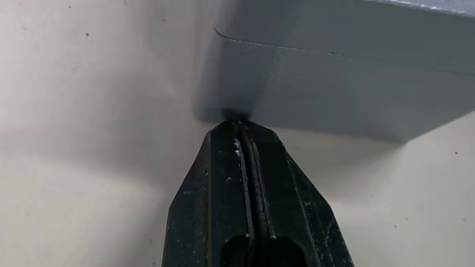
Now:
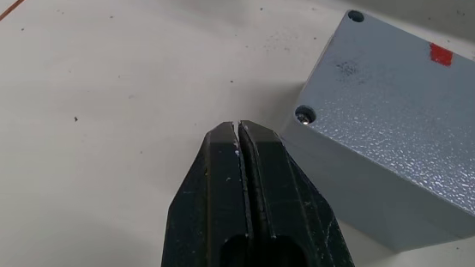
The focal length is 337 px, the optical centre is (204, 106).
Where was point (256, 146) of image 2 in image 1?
on the gripper
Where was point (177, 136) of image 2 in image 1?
[42, 22]
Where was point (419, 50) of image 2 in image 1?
out of view
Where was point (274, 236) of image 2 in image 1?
on the gripper
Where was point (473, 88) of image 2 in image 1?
out of view
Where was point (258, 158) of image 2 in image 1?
on the gripper
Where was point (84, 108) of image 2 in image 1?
out of view
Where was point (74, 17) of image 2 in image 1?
out of view
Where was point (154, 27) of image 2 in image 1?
out of view
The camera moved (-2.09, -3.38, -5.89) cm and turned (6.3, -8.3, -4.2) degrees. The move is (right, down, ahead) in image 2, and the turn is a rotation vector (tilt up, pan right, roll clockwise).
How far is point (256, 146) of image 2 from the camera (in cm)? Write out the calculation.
Match in image 1: it moves with the camera, so can't triangulate
Estimated depth ≈ 7.6 cm
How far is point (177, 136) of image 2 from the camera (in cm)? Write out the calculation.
Match in image 1: (42, 22)
Lens distortion: small
With the camera's turn undone = (42, 22) rotated by (-6.3, 8.3, 4.2) degrees = (106, 55)
Parallax in y = 55 - 136 = -81 px
Pixels from centre = 55 - 106 = -51 px
Depth = (focal length * move down - pixels from centre * move ahead) / parallax = (337 * (-3.38) - (-51) * (-5.89)) / (-81) = (-1139.06 - 300.39) / (-81) = -1439.45 / (-81) = 17.8 cm
